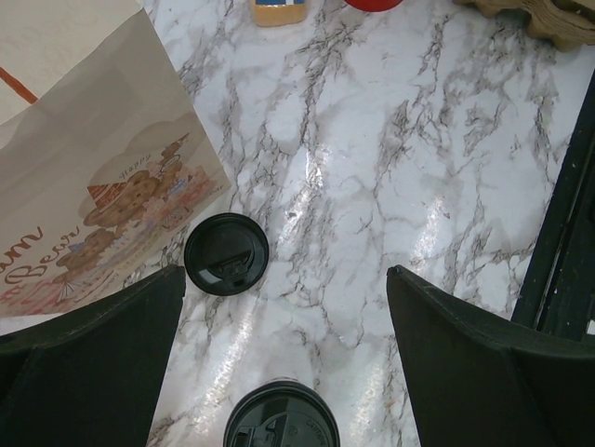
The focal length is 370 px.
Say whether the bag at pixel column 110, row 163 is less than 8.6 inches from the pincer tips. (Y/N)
Y
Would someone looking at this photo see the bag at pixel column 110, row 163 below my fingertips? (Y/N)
N
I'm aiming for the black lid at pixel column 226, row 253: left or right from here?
left
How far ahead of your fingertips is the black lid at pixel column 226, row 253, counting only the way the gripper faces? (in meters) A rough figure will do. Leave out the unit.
0.16
